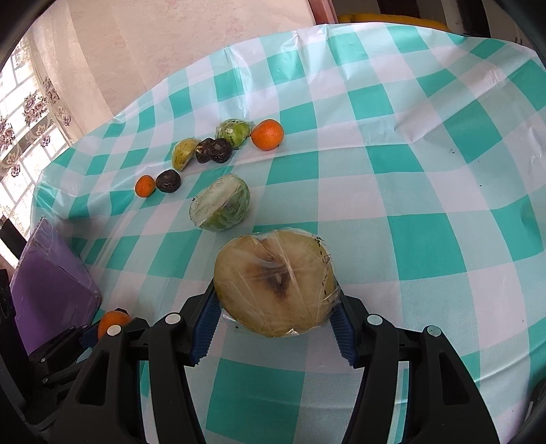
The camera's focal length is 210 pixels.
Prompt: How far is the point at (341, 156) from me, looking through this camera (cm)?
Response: 22.2cm

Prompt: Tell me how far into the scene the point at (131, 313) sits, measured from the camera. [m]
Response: 0.164m

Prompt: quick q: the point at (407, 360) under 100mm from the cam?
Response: Yep

